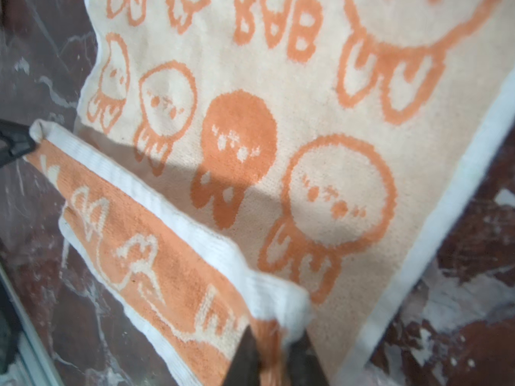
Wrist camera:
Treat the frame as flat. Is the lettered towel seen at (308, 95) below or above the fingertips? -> above
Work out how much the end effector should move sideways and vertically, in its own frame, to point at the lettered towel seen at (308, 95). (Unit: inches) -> right by 0.7, then up by 2.8
